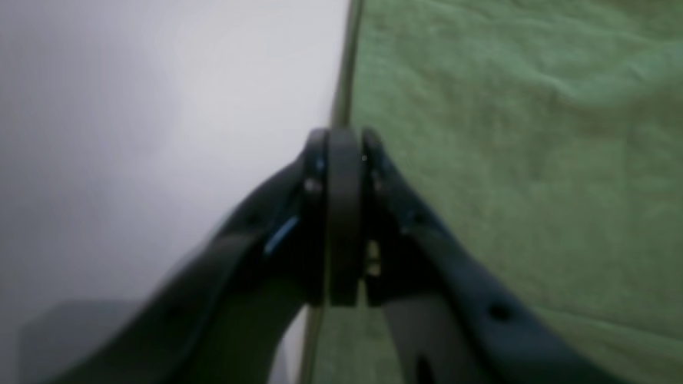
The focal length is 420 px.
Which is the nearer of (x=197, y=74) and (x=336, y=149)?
(x=336, y=149)

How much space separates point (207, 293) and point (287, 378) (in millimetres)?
115

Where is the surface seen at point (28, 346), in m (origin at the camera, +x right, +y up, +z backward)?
(-0.123, -0.061, -0.165)

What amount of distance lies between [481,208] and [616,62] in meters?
0.09

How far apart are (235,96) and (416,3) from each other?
3.59 inches

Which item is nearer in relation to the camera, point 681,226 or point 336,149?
point 336,149

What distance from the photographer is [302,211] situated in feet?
0.29

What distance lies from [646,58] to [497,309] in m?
0.19

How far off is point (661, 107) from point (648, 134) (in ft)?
0.05

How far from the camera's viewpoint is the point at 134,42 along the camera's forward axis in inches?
7.03

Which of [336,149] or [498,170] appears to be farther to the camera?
[498,170]

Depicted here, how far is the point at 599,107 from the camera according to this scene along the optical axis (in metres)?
0.18

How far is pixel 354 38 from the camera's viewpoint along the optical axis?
0.601 ft

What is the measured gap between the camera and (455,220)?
0.17m

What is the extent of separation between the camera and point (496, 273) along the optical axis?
0.562 feet

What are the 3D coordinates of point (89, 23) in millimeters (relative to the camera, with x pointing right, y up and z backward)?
(-110, 74, -179)

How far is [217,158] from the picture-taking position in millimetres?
175

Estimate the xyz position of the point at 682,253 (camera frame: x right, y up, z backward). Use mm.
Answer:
(143, -26, -175)

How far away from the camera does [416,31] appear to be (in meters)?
0.18

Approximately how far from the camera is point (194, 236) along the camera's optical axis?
0.563 feet

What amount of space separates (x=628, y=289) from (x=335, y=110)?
142 millimetres
